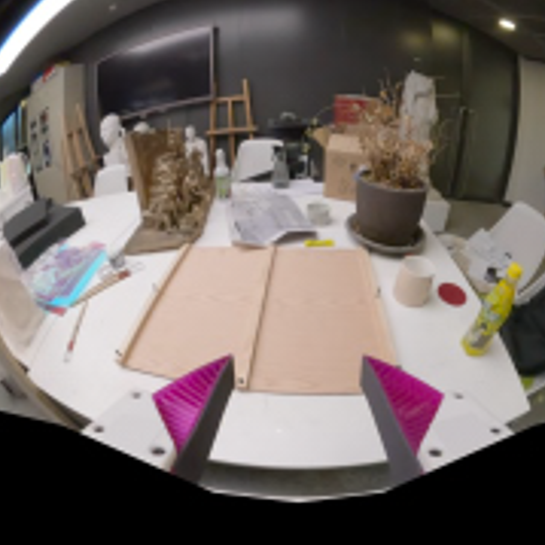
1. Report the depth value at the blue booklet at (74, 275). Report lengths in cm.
70.3 cm from the camera.
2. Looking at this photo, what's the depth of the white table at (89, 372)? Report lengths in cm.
Roughly 46.0 cm.
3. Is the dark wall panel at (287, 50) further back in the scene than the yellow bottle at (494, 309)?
Yes
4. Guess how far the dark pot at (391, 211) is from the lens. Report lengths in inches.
The depth is 26.7 in.
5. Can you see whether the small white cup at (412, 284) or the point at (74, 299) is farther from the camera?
Probably the point at (74, 299).
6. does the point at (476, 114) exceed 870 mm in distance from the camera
Yes
